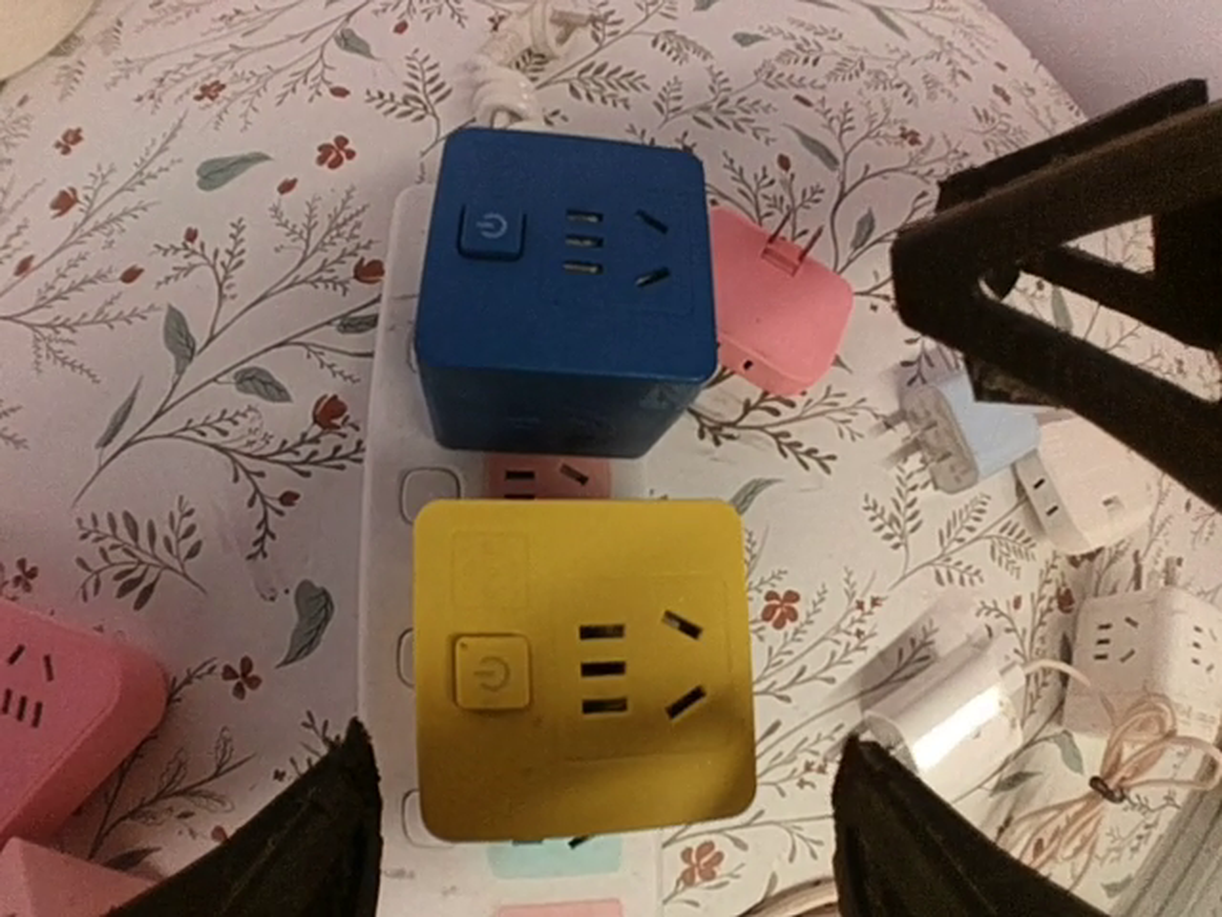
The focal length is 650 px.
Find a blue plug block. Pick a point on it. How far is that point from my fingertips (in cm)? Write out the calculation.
Where the fingertips would meet: pixel (607, 779), depth ≈ 9.4 cm
Blue plug block: pixel (566, 333), depth ≈ 12.0 cm
Ahead = object depth − fingertip depth = 12.0 − 9.4 = 2.6 cm
Right of the fingertips ≈ -0.8 cm
Down from the fingertips ≈ -7.4 cm
Total distance = √(ahead² + right² + down²) = √(2.6² + (-0.8)² + (-7.4)²) = 7.9 cm
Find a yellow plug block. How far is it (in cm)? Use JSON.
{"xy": [583, 639], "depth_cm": 10.5}
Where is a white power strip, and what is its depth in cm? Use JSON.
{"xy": [608, 877], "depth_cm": 14.4}
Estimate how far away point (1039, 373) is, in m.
0.084
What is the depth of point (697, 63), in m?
0.272
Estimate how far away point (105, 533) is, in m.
0.169
